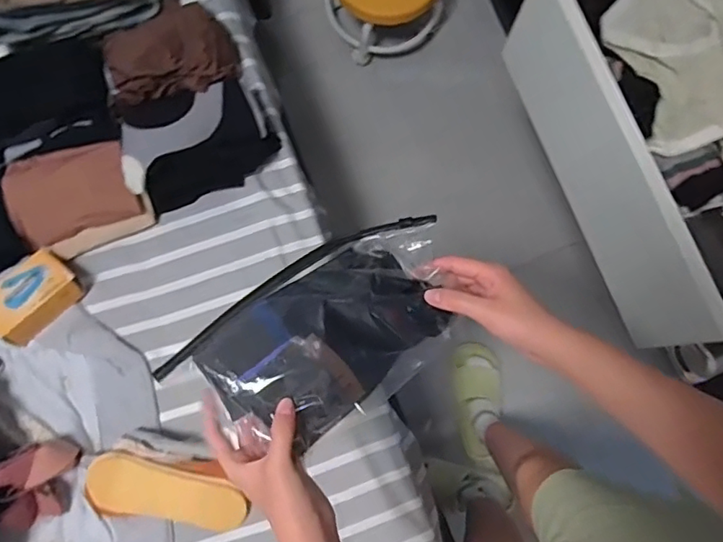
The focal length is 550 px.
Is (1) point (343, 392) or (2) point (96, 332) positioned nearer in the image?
(1) point (343, 392)

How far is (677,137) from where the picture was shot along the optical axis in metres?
0.651

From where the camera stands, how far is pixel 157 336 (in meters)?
0.779

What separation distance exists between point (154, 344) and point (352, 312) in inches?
17.74

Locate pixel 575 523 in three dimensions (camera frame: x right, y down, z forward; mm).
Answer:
(238, 281, 607)

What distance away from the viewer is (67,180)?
29.03 inches

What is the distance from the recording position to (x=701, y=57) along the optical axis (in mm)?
658

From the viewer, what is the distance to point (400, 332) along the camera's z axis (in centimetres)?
45.4

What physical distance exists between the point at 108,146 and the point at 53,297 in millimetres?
220

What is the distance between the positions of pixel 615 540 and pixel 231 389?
1.407 ft

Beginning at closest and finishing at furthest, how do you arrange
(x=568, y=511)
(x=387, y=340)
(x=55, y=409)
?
(x=387, y=340) < (x=568, y=511) < (x=55, y=409)

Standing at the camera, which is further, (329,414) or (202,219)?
(202,219)

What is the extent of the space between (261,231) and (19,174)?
1.084 feet

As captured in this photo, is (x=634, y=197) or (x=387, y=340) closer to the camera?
(x=387, y=340)

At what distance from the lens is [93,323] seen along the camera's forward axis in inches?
30.49

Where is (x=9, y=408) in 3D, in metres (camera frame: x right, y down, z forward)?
(-0.488, 0.191, 0.756)

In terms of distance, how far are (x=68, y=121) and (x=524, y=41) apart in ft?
2.134

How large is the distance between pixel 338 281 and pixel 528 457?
1.571 ft

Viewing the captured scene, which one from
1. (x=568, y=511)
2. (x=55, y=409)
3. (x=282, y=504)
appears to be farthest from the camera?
(x=55, y=409)

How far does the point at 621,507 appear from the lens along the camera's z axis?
0.595m

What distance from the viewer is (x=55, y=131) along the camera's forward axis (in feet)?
2.596

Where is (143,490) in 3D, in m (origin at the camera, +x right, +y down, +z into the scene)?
(-0.284, 0.286, 0.711)

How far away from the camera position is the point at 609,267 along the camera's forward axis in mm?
724
